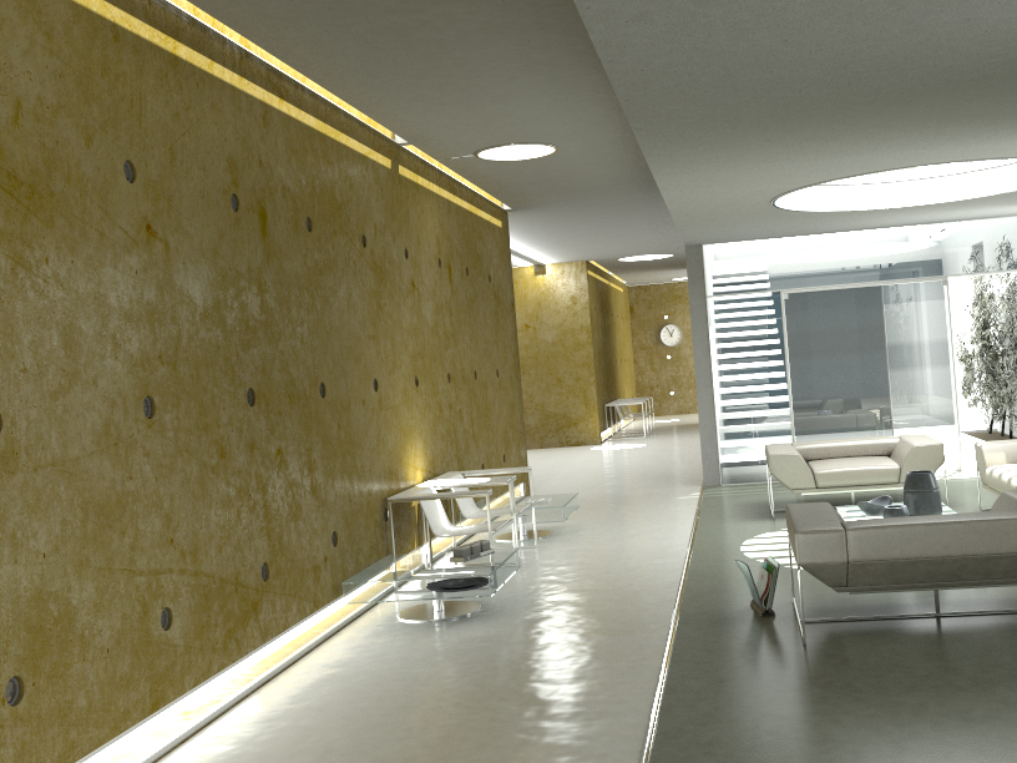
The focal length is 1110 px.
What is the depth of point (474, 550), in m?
7.057
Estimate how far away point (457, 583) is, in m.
6.740
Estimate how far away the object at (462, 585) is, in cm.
675.3
